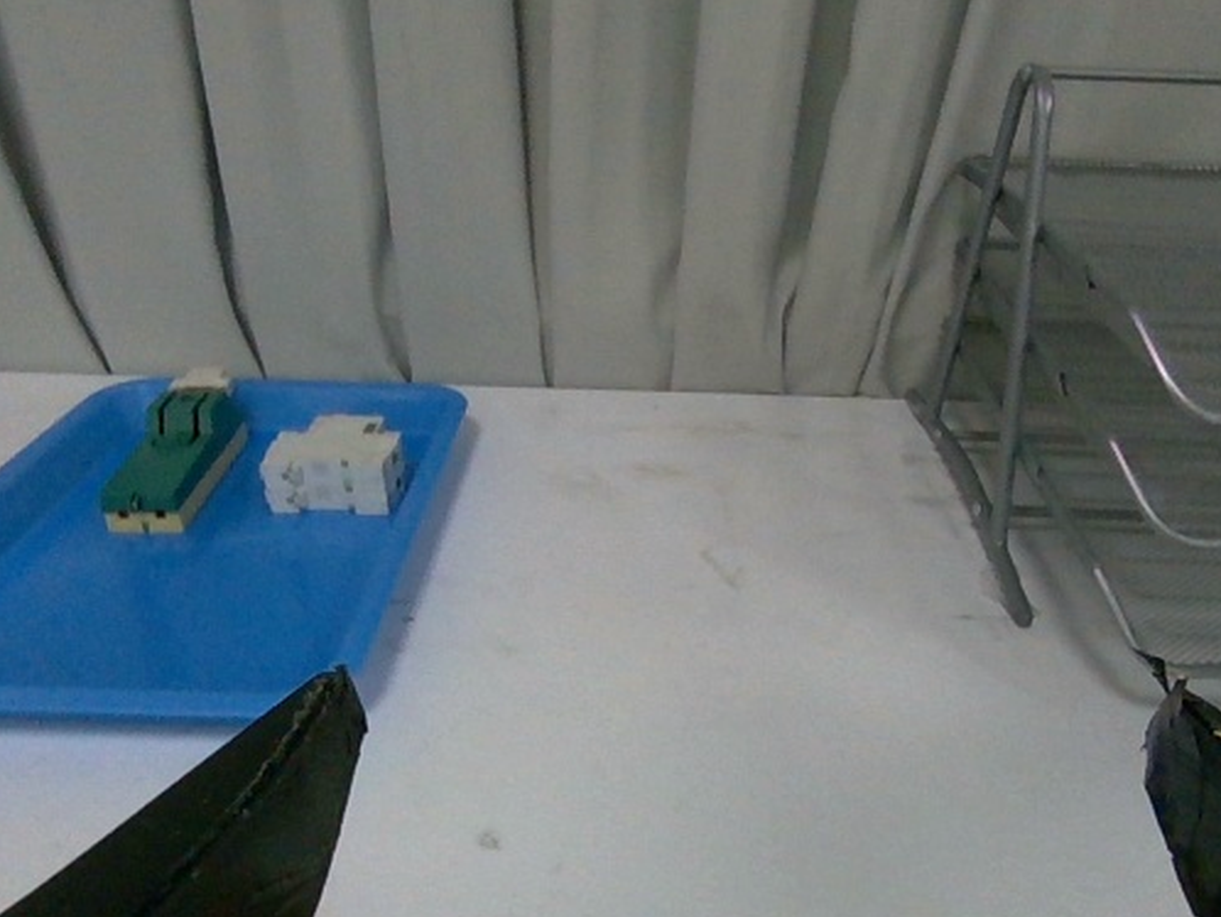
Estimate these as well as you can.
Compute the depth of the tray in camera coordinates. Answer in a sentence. The tray sits about 521 mm away.
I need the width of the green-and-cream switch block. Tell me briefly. Maybe 56 mm.
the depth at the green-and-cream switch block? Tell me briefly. Approximately 611 mm.
